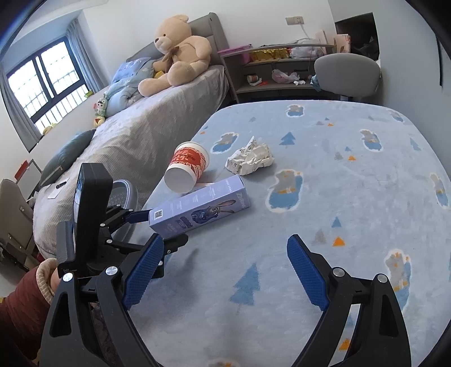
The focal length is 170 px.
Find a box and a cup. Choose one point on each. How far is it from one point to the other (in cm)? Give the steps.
Box: at (200, 207), depth ≈ 23.6 cm
Cup: at (187, 166), depth ≈ 26.7 cm
Offset across the image ≈ 6.6 cm
Depth offset = 26.7 - 23.6 = 3.1 cm
Total distance = √(offset across the image² + depth offset²) = √(6.6² + 3.1²) = 7.3 cm
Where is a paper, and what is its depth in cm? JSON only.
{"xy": [251, 157], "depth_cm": 28.8}
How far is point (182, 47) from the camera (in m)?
1.15
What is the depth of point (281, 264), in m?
0.19
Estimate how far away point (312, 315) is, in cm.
13.2
